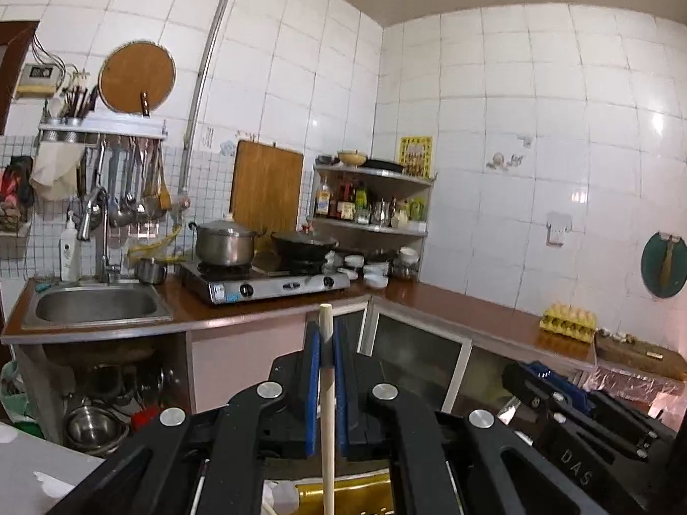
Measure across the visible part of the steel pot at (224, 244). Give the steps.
Actual size ≈ 27.2 cm
Edge pixels: (195, 248), (261, 234)
Apparent size = √((261 - 195)² + (248 - 234)²) = 67 px
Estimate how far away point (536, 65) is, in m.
1.27
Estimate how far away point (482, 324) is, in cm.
120.7
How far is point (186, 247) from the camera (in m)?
1.38
